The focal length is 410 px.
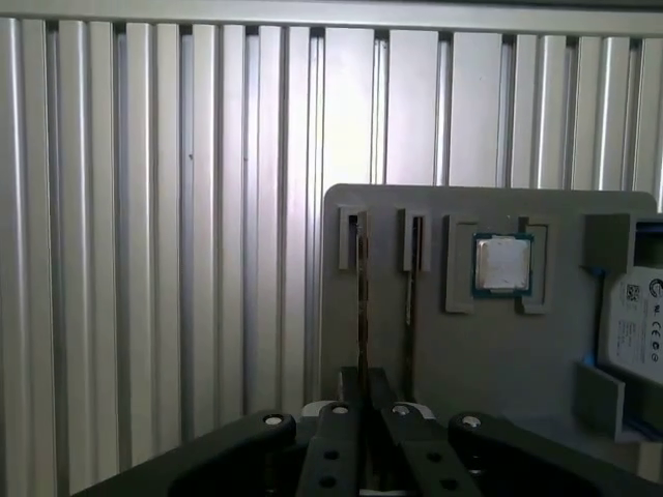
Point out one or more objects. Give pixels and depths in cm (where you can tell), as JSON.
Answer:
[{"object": "ram", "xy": [362, 312]}, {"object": "processor chip", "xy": [502, 264], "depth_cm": 23.6}, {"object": "grey parts tray", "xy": [487, 353], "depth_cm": 25.1}, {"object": "hard drive", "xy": [637, 326], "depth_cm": 21.8}]

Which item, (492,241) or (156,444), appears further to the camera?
(156,444)

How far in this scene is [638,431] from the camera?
0.713 feet

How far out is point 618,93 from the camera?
25.0 centimetres

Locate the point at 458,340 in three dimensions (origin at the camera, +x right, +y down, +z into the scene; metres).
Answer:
(0.077, 0.053, 0.250)

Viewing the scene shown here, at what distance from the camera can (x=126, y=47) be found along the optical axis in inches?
9.56

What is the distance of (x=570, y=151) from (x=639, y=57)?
0.233 ft

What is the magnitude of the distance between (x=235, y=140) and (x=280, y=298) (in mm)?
100

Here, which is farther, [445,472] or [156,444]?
[156,444]

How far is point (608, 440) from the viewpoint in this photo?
0.259 m

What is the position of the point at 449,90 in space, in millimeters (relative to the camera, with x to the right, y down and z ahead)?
(71, -99, 249)

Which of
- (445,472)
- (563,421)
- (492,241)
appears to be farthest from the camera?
(563,421)

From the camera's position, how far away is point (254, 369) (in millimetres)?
257

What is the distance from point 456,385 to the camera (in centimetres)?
25.2

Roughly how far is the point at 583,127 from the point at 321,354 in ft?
0.703

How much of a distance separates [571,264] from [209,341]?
0.747 feet

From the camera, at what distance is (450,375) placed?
0.251 m

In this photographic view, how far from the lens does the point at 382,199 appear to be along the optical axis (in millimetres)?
242
